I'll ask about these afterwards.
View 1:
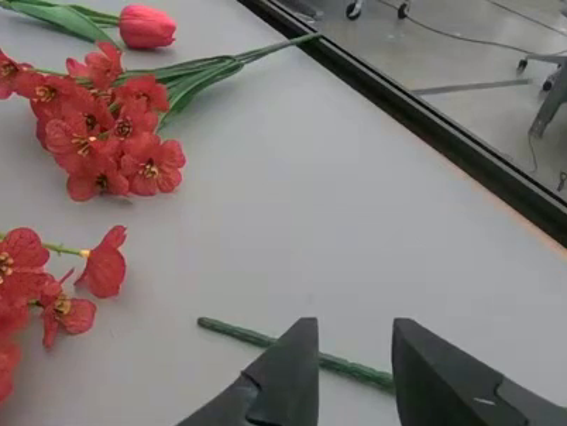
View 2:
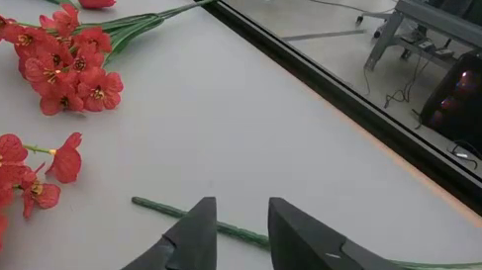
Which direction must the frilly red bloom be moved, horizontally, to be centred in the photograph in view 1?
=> right
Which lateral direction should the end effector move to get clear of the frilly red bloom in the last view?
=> right
